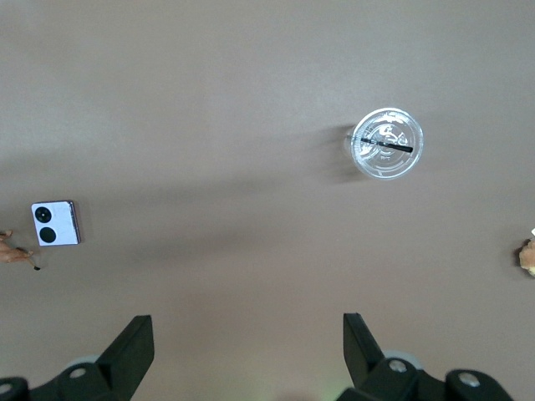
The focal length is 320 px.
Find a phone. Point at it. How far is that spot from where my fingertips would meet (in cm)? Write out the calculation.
Where the fingertips would meet: pixel (248, 319), depth ≈ 16.4 cm
Phone: pixel (54, 223), depth ≈ 60.6 cm
Forward = object depth − fingertip depth = 60.6 − 16.4 = 44.2 cm
Right of the fingertips ≈ -39.5 cm
Down from the fingertips ≈ -1.9 cm
Distance = √(forward² + right² + down²) = √(44.2² + (-39.5)² + (-1.9)²) = 59.3 cm
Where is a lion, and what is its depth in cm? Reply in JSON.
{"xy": [12, 250], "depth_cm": 60.5}
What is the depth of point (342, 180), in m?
0.594
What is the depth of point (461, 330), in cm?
64.8
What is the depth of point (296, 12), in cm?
53.8
